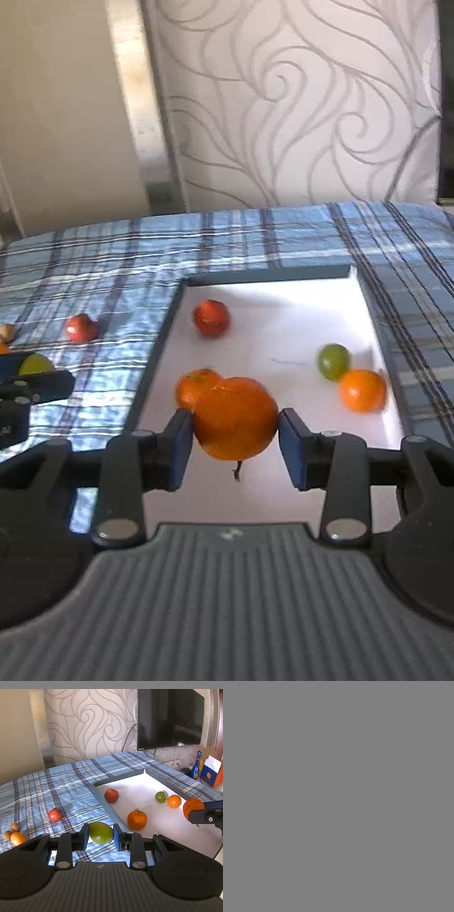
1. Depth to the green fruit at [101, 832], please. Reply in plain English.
The depth is 5.7 in.
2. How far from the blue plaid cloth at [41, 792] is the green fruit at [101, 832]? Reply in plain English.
Around 12.2 in, point to point.
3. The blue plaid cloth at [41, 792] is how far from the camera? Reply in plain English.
Maybe 14.3 in.
